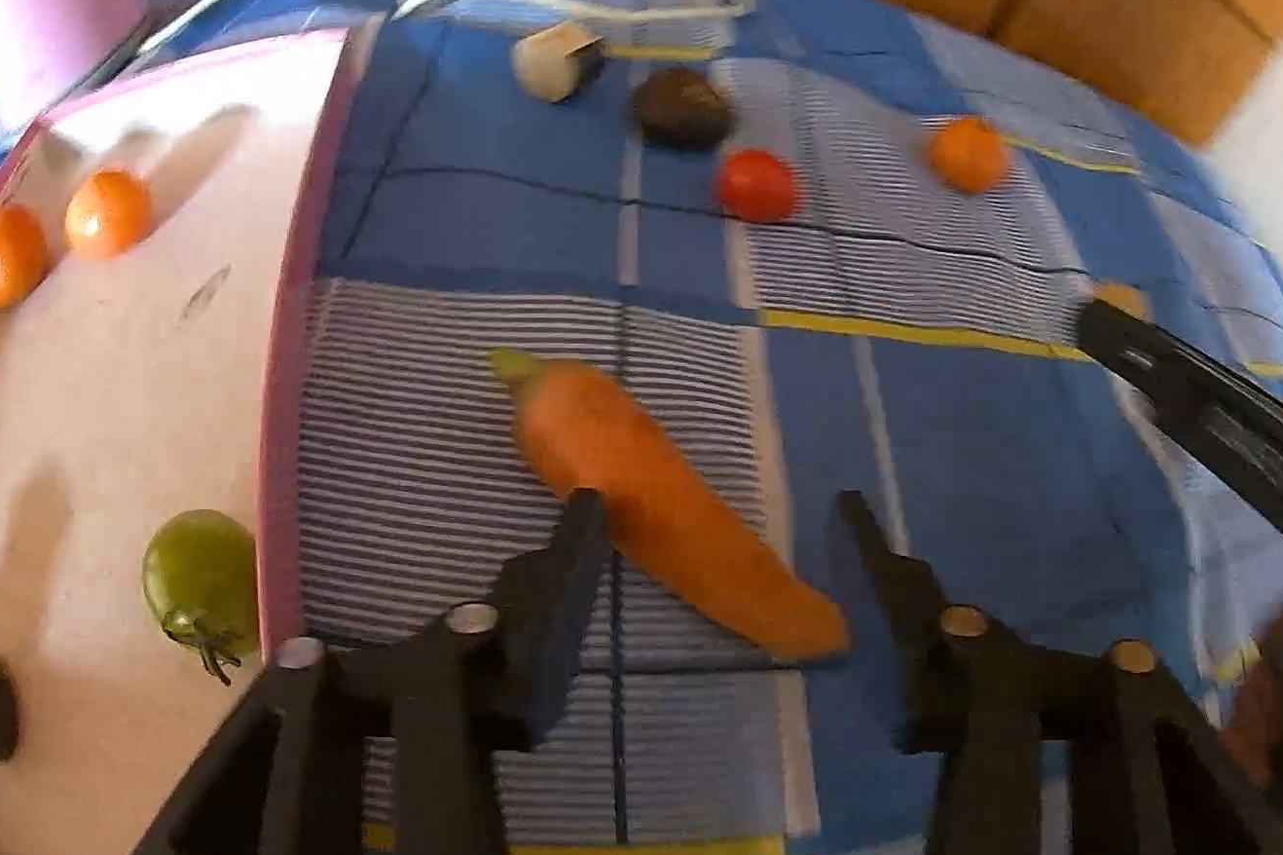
The way the carrot must go, vertically in the frame, to land at the red tomato seen at (754, 184) is up.
toward the red tomato seen at (754, 184), the camera-relative depth direction for the carrot: farther
